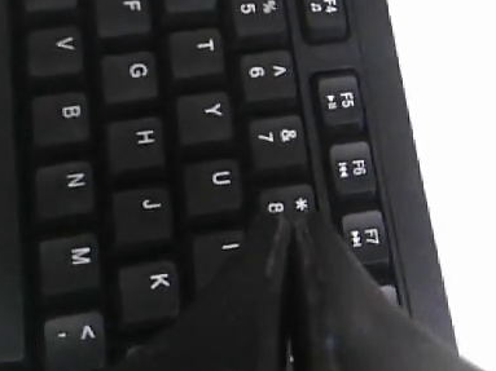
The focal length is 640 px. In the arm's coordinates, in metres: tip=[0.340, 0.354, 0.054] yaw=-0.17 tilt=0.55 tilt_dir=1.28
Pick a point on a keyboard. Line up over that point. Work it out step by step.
Keyboard: pixel (137, 52)
Spot straight below the gripper: (271, 277)
Error right in the image ≈ -0.038 m
Error up in the image ≈ 0.060 m
Image right, in the arm's axes = (cos(yaw), sin(yaw)) = (cos(-0.17), sin(-0.17)) = (0.986, -0.169)
Image up, in the arm's axes = (-sin(yaw), cos(yaw)) = (0.169, 0.986)
Move = error right × image right + error up × image up = -0.038 × (0.986, -0.169) + 0.060 × (0.169, 0.986) = (-0.027, 0.066) m
Target = tip + move = (0.340, 0.354) + (-0.027, 0.066) = (0.313, 0.420) m
Length of the move = √((-0.027)² + 0.066²) = 0.071 m
Lined up to begin with (within 0.02 m)? 0.071 ≥ 0.02, so no
